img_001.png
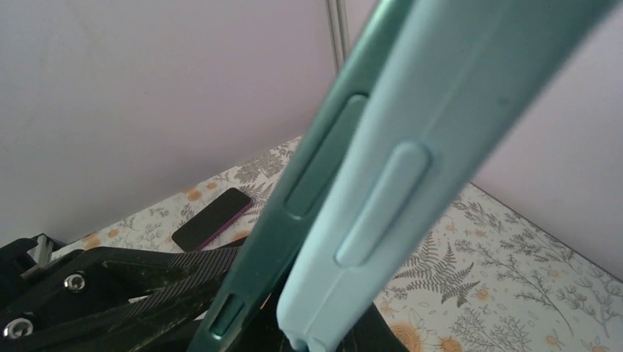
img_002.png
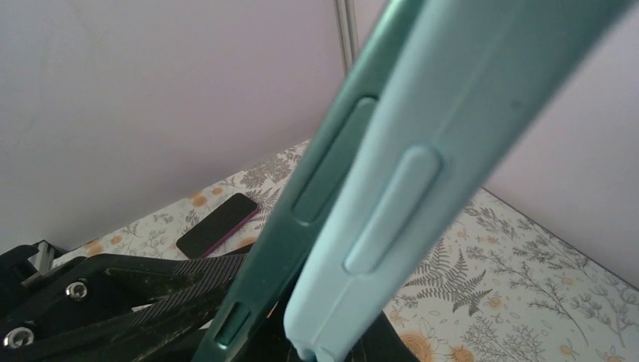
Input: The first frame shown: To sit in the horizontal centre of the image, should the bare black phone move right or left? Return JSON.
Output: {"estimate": "right"}
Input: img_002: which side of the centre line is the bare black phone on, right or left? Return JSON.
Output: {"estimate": "left"}
